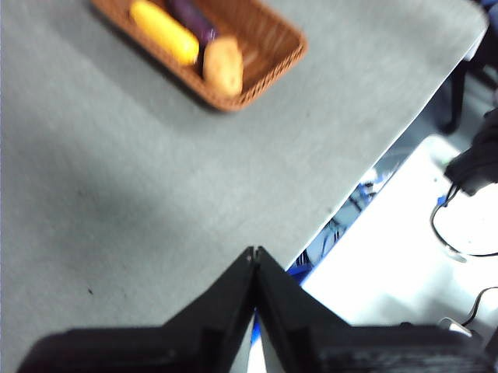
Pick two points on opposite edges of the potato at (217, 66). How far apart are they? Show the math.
Physical size ≈ 5.8 cm
Edges: (203, 66), (243, 66)
Size in pixels = 243 - 203 = 40 px
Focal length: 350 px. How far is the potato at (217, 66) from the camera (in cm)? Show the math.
Distance from the camera = focal length · physical size / size in pixels = 350 · 5.8 / 40 = 50.8 cm
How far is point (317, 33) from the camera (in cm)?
62.4
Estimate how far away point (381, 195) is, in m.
0.526
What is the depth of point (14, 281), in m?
0.393
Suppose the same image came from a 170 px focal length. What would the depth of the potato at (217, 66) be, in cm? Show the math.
Distance from the camera = focal length · physical size / size in pixels = 170 · 5.8 / 40 = 24.6 cm
